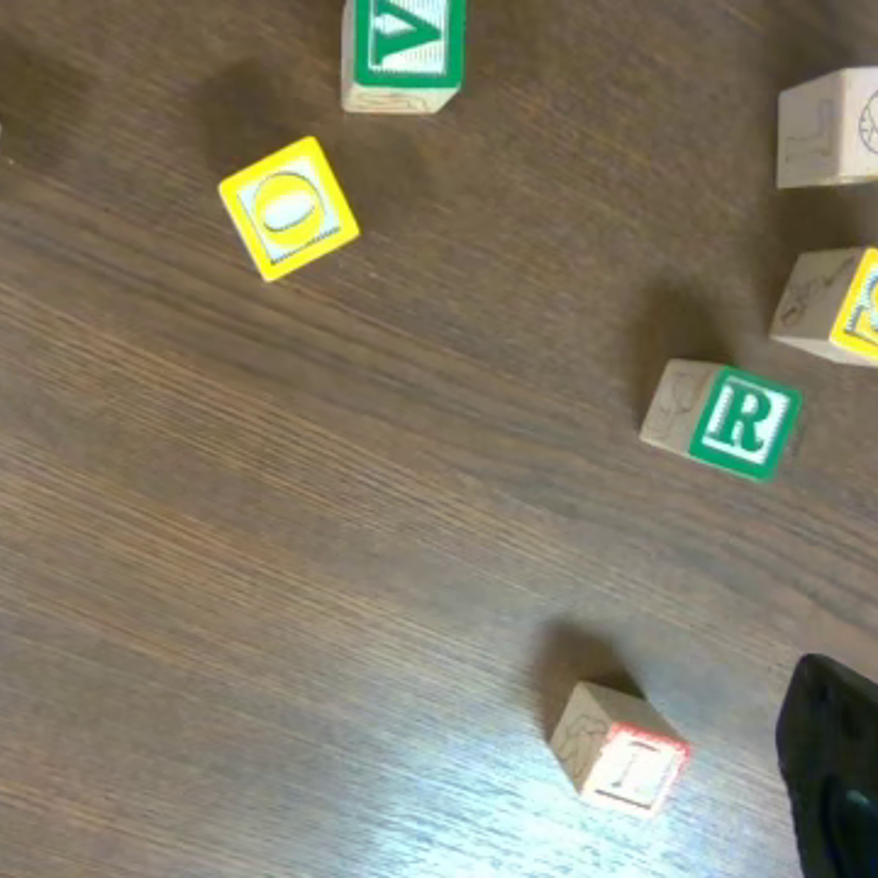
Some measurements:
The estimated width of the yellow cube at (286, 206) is 0.03 metres.
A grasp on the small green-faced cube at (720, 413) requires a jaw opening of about 0.03 metres.
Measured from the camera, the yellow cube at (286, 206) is 0.22 metres away.
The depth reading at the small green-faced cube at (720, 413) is 0.24 metres.
